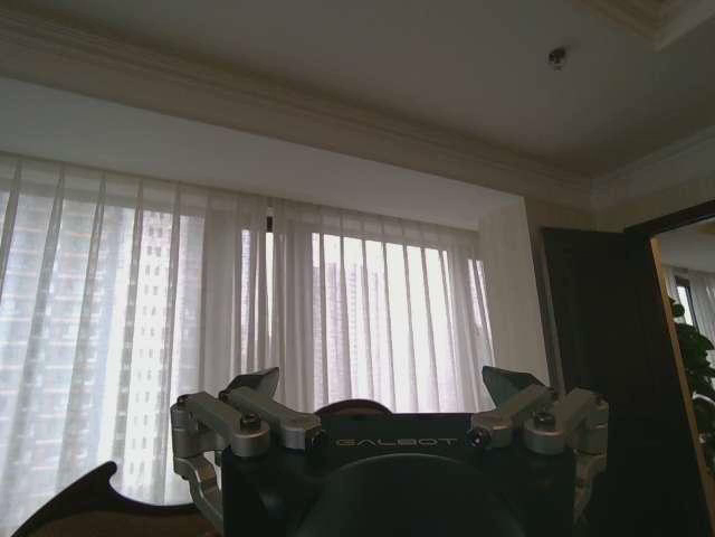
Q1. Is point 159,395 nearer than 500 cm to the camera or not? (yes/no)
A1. Yes

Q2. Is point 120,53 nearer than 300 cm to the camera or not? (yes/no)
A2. Yes

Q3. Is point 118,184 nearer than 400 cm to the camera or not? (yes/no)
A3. Yes

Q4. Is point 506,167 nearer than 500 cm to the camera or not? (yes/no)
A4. Yes

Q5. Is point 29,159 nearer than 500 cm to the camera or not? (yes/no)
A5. Yes

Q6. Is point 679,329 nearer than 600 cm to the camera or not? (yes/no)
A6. Yes

